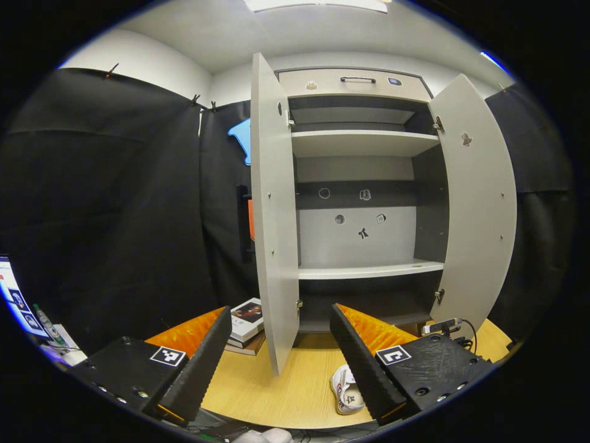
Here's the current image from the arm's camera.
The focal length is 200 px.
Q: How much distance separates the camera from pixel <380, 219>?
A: 28.6 inches
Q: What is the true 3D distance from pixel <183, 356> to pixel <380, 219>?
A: 30.6 inches
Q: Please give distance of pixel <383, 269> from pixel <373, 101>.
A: 22.9 inches
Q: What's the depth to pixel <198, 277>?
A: 33.9 inches
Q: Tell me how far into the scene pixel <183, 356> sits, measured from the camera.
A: 2.3 inches
